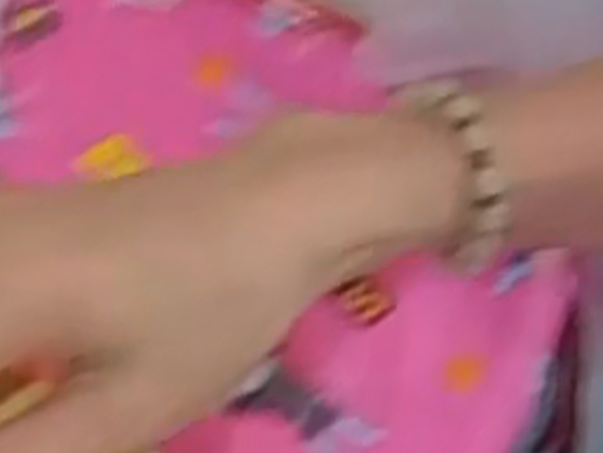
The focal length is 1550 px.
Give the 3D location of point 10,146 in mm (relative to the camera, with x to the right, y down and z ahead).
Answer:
(-110, -30, 587)

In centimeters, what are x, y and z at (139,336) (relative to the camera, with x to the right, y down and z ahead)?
(-3.7, 2.5, 35.2)

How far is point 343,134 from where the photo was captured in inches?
15.52

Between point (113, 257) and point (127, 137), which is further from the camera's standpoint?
point (127, 137)

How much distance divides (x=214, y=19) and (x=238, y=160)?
239 millimetres

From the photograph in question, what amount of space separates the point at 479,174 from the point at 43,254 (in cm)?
11.3

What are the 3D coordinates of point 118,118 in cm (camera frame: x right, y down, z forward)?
(-6.9, -4.1, 58.8)

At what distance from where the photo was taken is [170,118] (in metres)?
0.588

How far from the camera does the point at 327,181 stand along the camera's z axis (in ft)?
1.254

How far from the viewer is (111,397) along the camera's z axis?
1.169 ft

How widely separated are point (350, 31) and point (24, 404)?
12.00 inches

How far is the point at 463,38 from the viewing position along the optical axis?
1.700ft

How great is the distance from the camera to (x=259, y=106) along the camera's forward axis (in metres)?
0.598

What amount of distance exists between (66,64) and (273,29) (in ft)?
0.271

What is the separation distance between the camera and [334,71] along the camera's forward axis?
0.606 m

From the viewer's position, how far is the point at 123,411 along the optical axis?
0.359 meters

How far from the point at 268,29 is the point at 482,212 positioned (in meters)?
0.240

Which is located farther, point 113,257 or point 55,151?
point 55,151

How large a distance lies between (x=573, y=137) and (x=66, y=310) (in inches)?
5.68

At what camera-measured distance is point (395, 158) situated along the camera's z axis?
1.278 ft
